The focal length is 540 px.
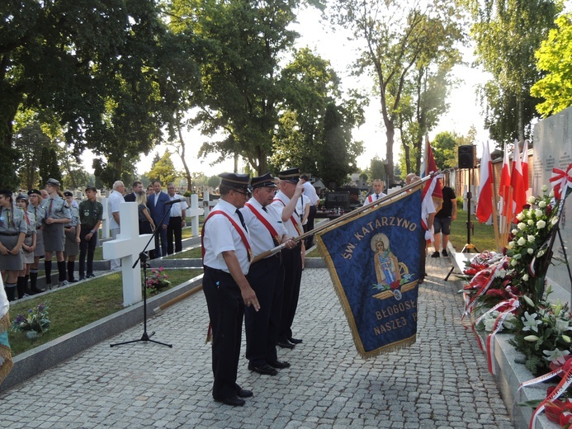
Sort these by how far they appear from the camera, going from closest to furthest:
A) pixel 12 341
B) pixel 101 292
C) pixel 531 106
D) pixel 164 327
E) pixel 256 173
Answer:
pixel 12 341, pixel 164 327, pixel 101 292, pixel 531 106, pixel 256 173

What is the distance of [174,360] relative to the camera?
6371mm

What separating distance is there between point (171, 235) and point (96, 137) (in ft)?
29.5

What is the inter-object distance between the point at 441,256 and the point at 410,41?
18.7 meters

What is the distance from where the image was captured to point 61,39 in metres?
22.4

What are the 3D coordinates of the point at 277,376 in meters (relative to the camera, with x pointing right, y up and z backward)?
(-0.09, -1.72, -5.74)

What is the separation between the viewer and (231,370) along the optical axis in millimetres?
5000

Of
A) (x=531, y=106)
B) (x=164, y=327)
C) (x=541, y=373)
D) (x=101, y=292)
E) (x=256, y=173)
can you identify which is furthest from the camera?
(x=256, y=173)

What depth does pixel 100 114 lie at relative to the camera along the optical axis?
21750mm

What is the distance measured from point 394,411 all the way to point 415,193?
7.07ft

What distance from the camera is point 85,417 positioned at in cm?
474

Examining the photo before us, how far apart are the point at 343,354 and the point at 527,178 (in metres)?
5.03

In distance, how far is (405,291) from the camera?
5496 mm

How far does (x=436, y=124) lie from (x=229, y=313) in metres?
47.2

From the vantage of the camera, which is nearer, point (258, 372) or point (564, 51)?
point (258, 372)

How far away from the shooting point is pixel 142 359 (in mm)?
6430

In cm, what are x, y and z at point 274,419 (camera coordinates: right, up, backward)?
(-10, -175, -461)

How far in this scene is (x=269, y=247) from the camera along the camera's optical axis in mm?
5930

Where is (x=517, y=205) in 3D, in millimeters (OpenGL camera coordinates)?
(3870, 158, -9016)

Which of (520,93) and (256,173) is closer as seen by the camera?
(520,93)

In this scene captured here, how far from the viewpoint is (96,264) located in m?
13.6

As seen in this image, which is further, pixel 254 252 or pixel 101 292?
pixel 101 292

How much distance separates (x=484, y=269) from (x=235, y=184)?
160 inches
